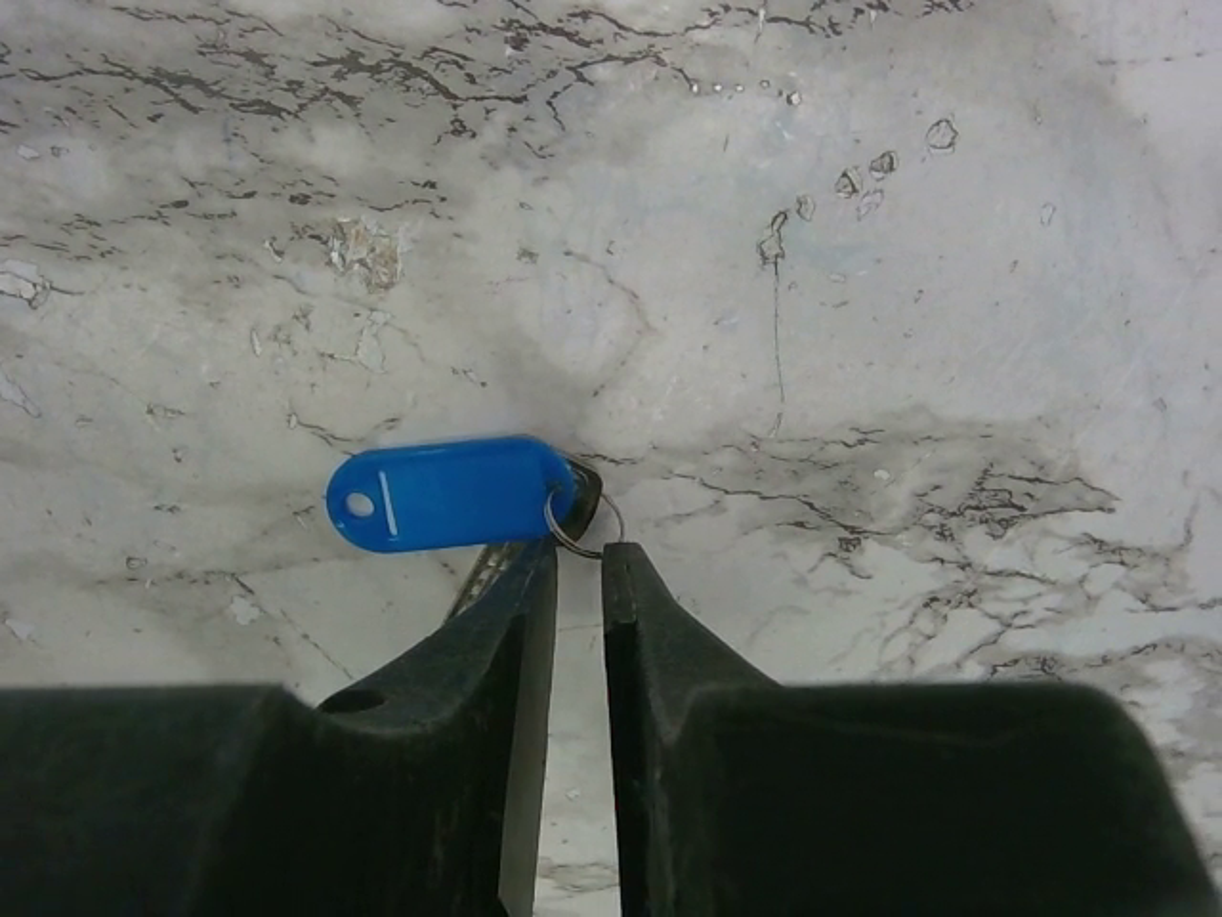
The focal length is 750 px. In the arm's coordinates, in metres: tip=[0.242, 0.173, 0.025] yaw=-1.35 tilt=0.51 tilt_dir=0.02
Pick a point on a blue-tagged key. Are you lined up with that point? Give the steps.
Blue-tagged key: pixel (472, 491)
Spot straight below the gripper: (575, 530)
Error right in the image ~ -0.020 m
Error up in the image ~ 0.012 m
Image right, in the arm's axes = (cos(yaw), sin(yaw)) = (cos(-1.35), sin(-1.35)) = (0.219, -0.976)
Image up, in the arm's axes = (-sin(yaw), cos(yaw)) = (0.976, 0.219)
Move = error right * image right + error up * image up = -0.020 * (0.219, -0.976) + 0.012 * (0.976, 0.219) = (0.007, 0.022) m
Target = tip + move = (0.242, 0.173) + (0.007, 0.022) = (0.249, 0.195) m
Length of the move = sqrt(0.007**2 + 0.022**2) = 0.023 m
Lined up (within 0.02 m)? 0.023 >= 0.02, so no
